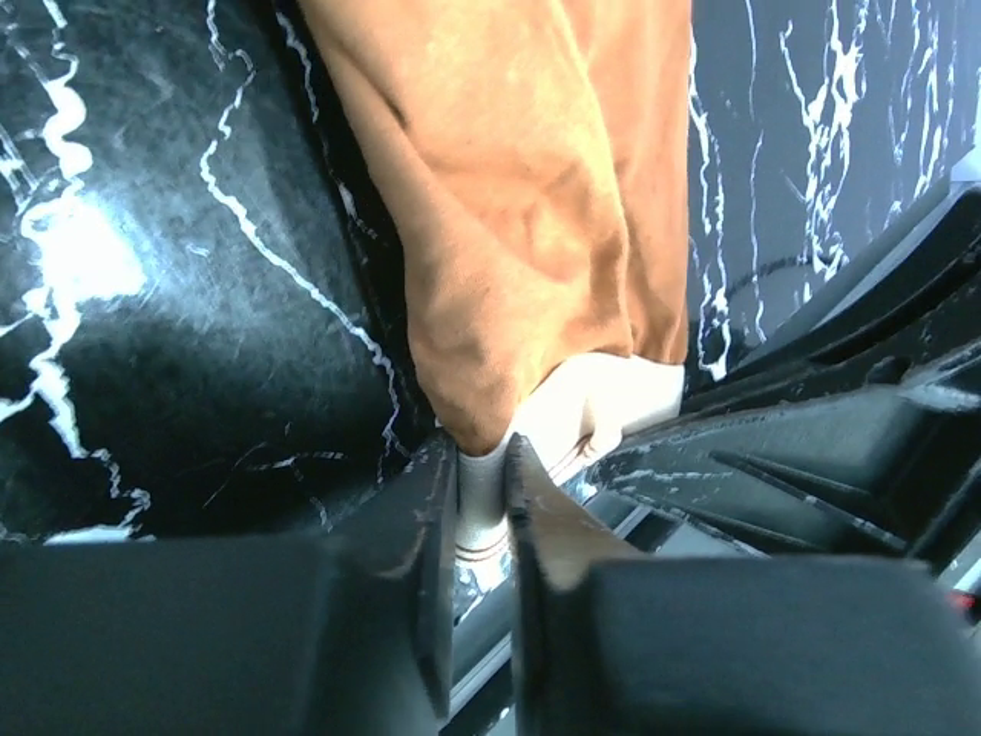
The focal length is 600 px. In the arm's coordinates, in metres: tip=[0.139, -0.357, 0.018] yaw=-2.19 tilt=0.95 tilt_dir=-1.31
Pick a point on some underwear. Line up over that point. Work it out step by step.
Underwear: pixel (537, 230)
Spot straight below the gripper: (457, 440)
Offset right in the image: about 0.001 m
Offset up in the image: about 0.054 m
Image right, in the arm's axes = (cos(yaw), sin(yaw)) = (cos(-2.19), sin(-2.19)) = (-0.580, -0.814)
Image up, in the arm's axes = (-sin(yaw), cos(yaw)) = (0.814, -0.580)
Move = offset right * image right + offset up * image up = 0.001 * (-0.580, -0.814) + 0.054 * (0.814, -0.580) = (0.043, -0.032) m
New position = tip + move = (0.139, -0.357) + (0.043, -0.032) = (0.182, -0.389) m
Length of the move = sqrt(0.043^2 + (-0.032)^2) = 0.054 m
Lined up to begin with (within 0.02 m)? 0.054 >= 0.02, so no
